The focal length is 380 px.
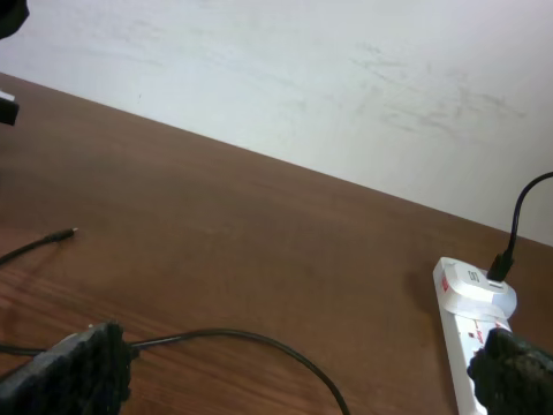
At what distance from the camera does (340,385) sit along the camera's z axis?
0.285 m

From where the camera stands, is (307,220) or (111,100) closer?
(307,220)

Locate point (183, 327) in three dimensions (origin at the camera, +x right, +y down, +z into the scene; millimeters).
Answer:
(-72, 95, 302)

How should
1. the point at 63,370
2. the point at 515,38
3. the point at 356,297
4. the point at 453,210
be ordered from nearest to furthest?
the point at 63,370 → the point at 356,297 → the point at 515,38 → the point at 453,210

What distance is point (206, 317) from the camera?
0.316m

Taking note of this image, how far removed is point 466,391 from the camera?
284 mm

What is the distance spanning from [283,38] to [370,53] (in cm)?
12.9

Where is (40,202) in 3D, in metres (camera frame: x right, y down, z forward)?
(-0.239, -0.005, 0.400)

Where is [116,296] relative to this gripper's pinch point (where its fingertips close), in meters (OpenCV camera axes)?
(-0.137, 0.038, 0.221)

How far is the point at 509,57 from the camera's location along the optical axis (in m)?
0.490

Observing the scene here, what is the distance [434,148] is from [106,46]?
54.7 cm

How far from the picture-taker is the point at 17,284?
1.007ft

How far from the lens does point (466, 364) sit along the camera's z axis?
299 millimetres

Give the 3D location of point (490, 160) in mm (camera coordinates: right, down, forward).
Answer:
(336, -73, 559)

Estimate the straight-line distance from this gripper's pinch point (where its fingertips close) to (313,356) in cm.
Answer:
22.8

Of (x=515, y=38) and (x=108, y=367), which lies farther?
(x=515, y=38)

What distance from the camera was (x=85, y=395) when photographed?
8.4cm

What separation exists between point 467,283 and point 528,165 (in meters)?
0.327

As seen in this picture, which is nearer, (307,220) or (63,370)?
(63,370)

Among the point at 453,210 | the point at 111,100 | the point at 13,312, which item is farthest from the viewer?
the point at 111,100

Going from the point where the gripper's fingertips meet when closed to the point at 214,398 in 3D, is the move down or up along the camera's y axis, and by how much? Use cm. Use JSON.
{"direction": "down", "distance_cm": 9.5}

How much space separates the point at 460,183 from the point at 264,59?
368mm

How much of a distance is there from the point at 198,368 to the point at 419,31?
499mm

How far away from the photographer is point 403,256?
0.465 metres

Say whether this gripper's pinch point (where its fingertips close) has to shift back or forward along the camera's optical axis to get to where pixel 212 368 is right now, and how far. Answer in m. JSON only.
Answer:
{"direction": "forward", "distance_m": 0.182}

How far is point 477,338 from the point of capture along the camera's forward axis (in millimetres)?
321

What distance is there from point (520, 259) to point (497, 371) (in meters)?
0.545
